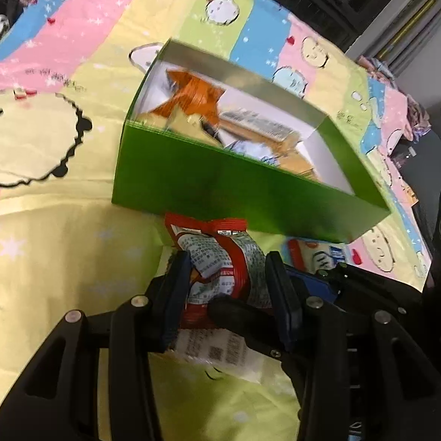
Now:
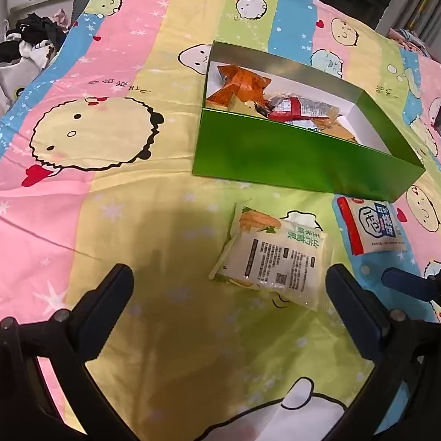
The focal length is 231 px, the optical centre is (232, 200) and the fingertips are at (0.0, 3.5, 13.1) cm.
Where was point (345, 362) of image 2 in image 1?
[291, 430]
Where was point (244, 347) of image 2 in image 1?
[175, 425]
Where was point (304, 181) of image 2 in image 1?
[250, 219]
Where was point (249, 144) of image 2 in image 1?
[182, 172]
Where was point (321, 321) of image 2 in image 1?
[264, 390]
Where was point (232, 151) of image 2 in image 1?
[161, 178]
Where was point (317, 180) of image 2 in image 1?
[265, 219]
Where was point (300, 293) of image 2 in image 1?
[240, 368]
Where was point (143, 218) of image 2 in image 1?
[47, 261]
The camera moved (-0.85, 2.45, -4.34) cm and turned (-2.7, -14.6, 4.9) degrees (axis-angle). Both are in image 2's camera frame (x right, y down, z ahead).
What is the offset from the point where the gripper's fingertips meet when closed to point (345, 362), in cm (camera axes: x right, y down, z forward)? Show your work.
Same point in image 1: (291, 430)
Lens distortion: too large to triangulate
Depth by eye ≈ 13.3 cm
Right of the camera ≈ 8.9 cm
Down from the camera ≈ 12.8 cm
Offset = (right, down, depth) - fingertips = (8.9, 12.8, 13.3) - (0.0, 3.5, 13.1) = (8.9, 9.3, 0.2) cm
Between the fingers? no
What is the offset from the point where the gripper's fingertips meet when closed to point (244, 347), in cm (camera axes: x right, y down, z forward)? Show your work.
Same point in image 1: (175, 425)
Lens distortion: too large to triangulate
Depth by eye ≈ 13.1 cm
Right of the camera ≈ 0.8 cm
Down from the camera ≈ 9.8 cm
Offset = (right, down, depth) - fingertips = (0.8, 9.8, 13.1) - (0.0, 3.5, 13.1) = (0.8, 6.3, 0.0) cm
Between the fingers? no
